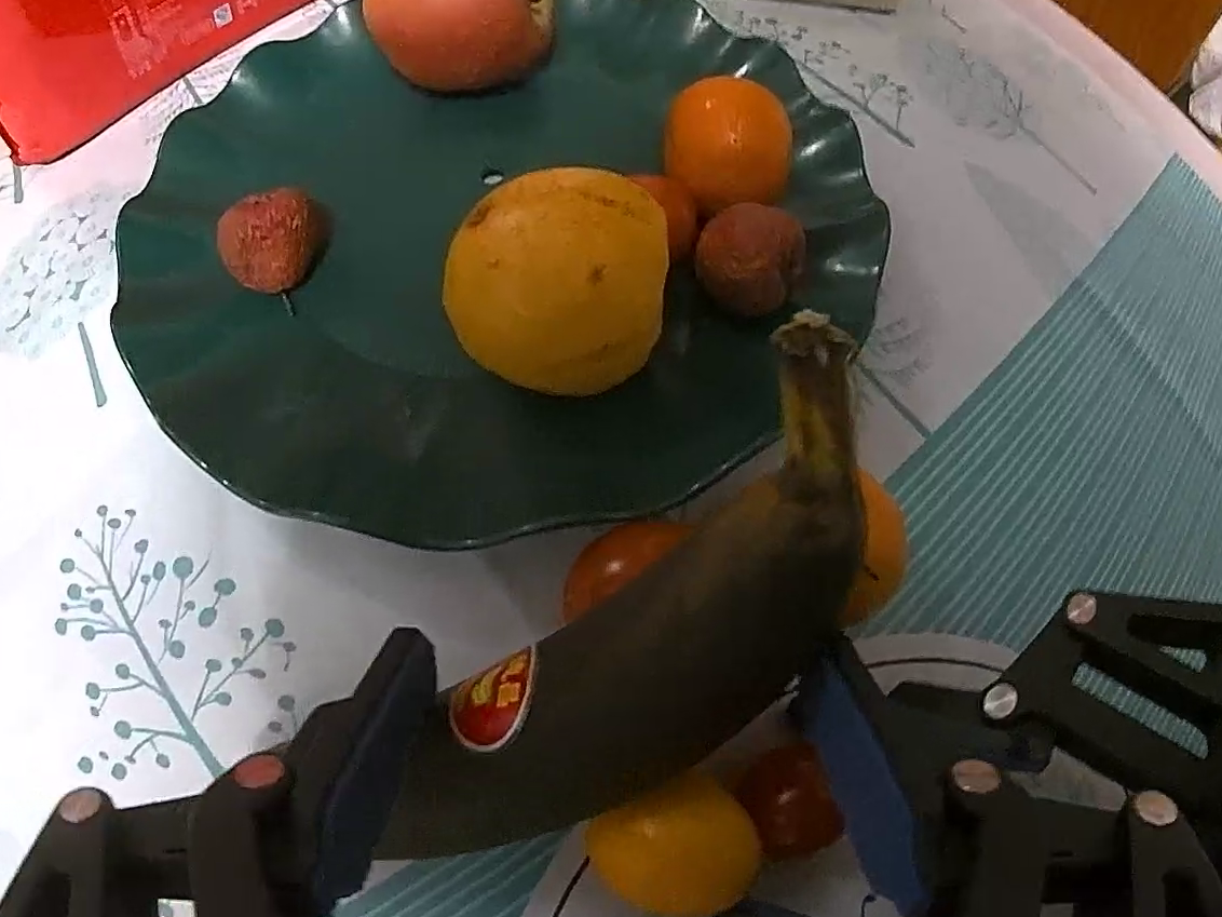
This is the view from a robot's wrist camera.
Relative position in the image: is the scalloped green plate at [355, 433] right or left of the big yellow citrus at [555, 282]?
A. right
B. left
B.
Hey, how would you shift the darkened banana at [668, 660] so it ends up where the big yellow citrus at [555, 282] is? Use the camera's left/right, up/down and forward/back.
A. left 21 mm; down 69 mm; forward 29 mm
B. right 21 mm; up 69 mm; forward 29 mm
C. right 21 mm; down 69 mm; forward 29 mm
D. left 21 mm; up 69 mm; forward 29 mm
D.
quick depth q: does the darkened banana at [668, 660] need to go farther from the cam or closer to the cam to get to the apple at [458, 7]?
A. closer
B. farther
B.
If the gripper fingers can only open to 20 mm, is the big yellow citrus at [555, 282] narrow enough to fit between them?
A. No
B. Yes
A.
